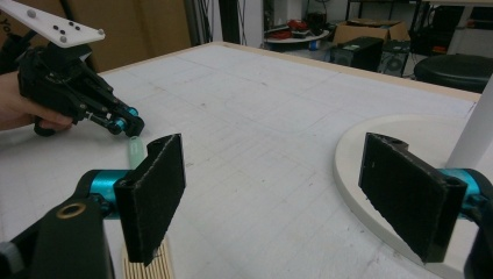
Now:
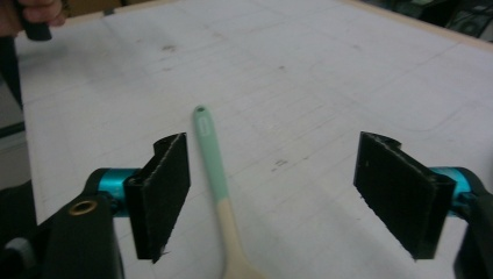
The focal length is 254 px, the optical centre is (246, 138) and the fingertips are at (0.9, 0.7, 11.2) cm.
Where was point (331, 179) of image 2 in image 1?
[223, 170]
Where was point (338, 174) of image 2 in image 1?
[229, 167]
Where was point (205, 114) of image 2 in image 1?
[136, 141]
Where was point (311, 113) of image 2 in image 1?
[218, 131]
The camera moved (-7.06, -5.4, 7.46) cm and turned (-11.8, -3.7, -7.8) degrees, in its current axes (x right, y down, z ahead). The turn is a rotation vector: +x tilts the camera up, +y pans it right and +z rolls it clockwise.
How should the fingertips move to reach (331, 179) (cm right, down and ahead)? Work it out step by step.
Same point in image 1: (223, 170)
Lens distortion: small
Corrected for the turn = (223, 170) rotated by (11.8, 3.7, 7.8) degrees = (239, 115)
Disparity in x = 239 - 331 = -92 px
Pixels from centre = 239 - 246 = -7 px
Depth = (focal length * move right - pixels from centre * move ahead) / disparity = (254 * (-7.06) - (-7) * 7.46) / (-92) = (-1793.24 - (-52.22)) / (-92) = -1741.02 / (-92) = 18.9 cm
Right of the camera = (x - centre x) * depth / focal length = (331 - 246) * 18.9 / 254 = 6.3 cm
Down from the camera = (y - centre y) * depth / focal length = (179 - 138) * 18.9 / 254 = 3.1 cm
Offset = (right, down, depth) - fingertips = (6.3, 3.1, 18.9) - (0.9, 0.7, 11.2) = (5.4, 2.4, 7.7) cm
If I closed now, would that point be between the fingertips? no
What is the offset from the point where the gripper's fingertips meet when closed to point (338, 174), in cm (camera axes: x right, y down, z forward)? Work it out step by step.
Same point in image 1: (229, 167)
Lens distortion: small
Corrected for the turn = (229, 167) rotated by (11.8, 3.7, 7.8) degrees = (245, 113)
Disparity in x = 245 - 338 = -93 px
Pixels from centre = 245 - 246 = -1 px
Depth = (focal length * move right - pixels from centre * move ahead) / disparity = (254 * (-7.06) - (-1) * 7.46) / (-93) = (-1793.24 - (-7.46)) / (-93) = -1785.78 / (-93) = 19.2 cm
Right of the camera = (x - centre x) * depth / focal length = (338 - 246) * 19.2 / 254 = 7.0 cm
Down from the camera = (y - centre y) * depth / focal length = (174 - 138) * 19.2 / 254 = 2.7 cm
Offset = (right, down, depth) - fingertips = (7.0, 2.7, 19.2) - (0.9, 0.7, 11.2) = (6.1, 2.0, 8.0) cm
If I closed now, would that point be between the fingertips? no
